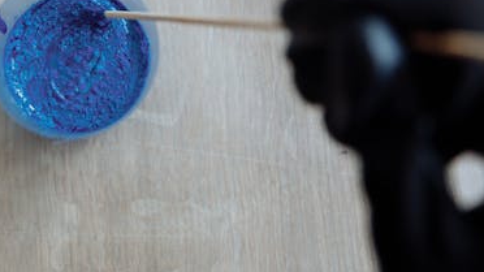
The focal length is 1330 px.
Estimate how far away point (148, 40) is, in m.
0.540
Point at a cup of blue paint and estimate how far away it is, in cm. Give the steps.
Pixel: (69, 54)
Opposite edges: (0, 104), (141, 0)
Size in pixels = √((141 - 0)² + (104 - 0)²) = 175 px
True size ≈ 7.1 cm
Depth = focal length × true size / size in pixels = 1330 × 7.1 / 175 = 54.0 cm
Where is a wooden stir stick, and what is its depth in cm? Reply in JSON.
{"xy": [416, 40], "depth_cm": 43.0}
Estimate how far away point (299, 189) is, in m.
0.547
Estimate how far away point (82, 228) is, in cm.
54.3
